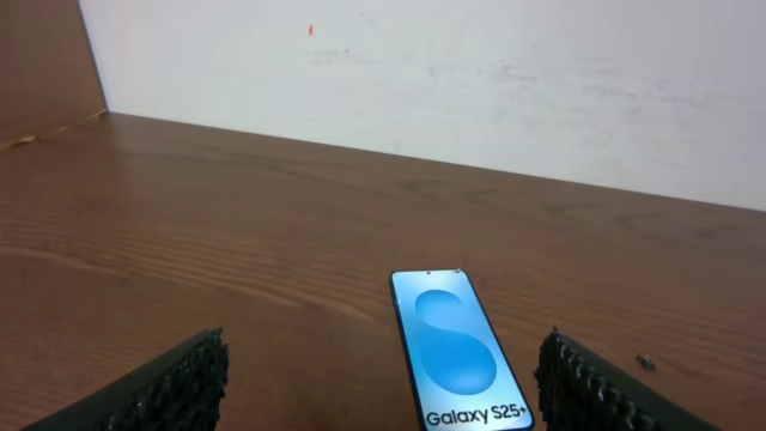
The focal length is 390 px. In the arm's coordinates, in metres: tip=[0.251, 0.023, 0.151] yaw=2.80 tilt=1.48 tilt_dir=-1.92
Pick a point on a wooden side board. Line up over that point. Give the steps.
Wooden side board: at (184, 228)
Spot straight below the gripper: below the image
Error right in the image ≈ -0.194 m
Error up in the image ≈ 0.273 m
Image right, in the arm's axes = (cos(yaw), sin(yaw)) = (cos(2.80), sin(2.80)) = (-0.942, 0.335)
Image up, in the arm's axes = (-sin(yaw), cos(yaw)) = (-0.335, -0.942)
Move = error right × image right + error up × image up = -0.194 × (-0.942, 0.335) + 0.273 × (-0.335, -0.942) = (0.091, -0.322) m
Goal = tip + move = (0.251, 0.023) + (0.091, -0.322) = (0.342, -0.299) m
Length of the move = √(0.091² + (-0.322)²) = 0.335 m
Lined up before moving (within 0.02 m)? 0.335 ≥ 0.02, so no
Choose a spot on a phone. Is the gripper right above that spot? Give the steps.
Phone: at (467, 390)
Spot straight below the gripper: below the image
Error right in the image ≈ 0.073 m
Error up in the image ≈ 0.101 m
Image right, in the arm's axes = (cos(yaw), sin(yaw)) = (cos(2.80), sin(2.80)) = (-0.942, 0.335)
Image up, in the arm's axes = (-sin(yaw), cos(yaw)) = (-0.335, -0.942)
Move = error right × image right + error up × image up = 0.073 × (-0.942, 0.335) + 0.101 × (-0.335, -0.942) = (-0.103, -0.071) m
Goal = tip + move = (0.251, 0.023) + (-0.103, -0.071) = (0.148, -0.048) m
Length of the move = √((-0.103)² + (-0.071)²) = 0.125 m
Lined up (within 0.02 m)? 0.125 ≥ 0.02, so no
